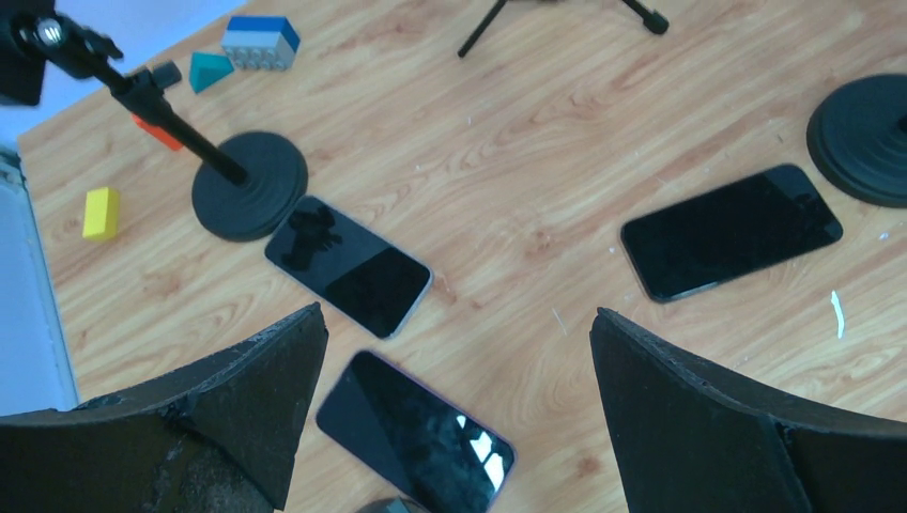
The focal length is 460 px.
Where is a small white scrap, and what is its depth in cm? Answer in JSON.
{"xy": [835, 301], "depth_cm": 33.0}
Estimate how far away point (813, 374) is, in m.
0.32
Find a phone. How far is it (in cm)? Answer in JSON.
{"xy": [761, 221], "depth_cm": 34.9}
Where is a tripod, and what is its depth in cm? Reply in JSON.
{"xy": [656, 24], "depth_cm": 41.4}
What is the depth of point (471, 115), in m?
0.43
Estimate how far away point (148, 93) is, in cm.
30.5
